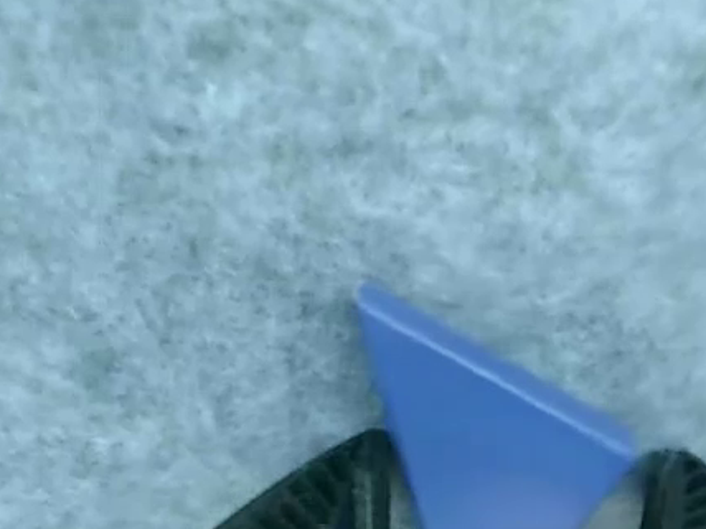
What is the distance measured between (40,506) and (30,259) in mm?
43

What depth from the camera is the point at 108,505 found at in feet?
0.415

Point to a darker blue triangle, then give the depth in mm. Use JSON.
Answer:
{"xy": [490, 455], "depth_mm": 101}

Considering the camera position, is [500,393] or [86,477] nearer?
[500,393]

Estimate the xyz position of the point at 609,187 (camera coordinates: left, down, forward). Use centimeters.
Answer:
(-3.5, -1.1, 9.9)

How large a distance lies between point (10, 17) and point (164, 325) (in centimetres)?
4.6

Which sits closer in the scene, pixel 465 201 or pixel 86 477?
pixel 465 201

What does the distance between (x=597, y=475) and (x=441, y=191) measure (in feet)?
0.147

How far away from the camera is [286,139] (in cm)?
10.4

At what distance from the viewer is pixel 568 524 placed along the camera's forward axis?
3.99 inches

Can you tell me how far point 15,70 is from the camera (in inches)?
4.28

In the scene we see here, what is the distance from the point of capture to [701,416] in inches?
4.18

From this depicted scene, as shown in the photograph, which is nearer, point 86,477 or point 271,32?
point 271,32

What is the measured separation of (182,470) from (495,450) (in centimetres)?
5.3

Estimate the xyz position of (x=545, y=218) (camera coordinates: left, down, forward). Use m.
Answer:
(-0.027, -0.006, 0.102)

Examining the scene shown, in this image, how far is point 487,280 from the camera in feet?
0.345

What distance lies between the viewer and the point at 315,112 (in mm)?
103

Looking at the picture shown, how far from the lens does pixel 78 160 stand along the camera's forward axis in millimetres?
111
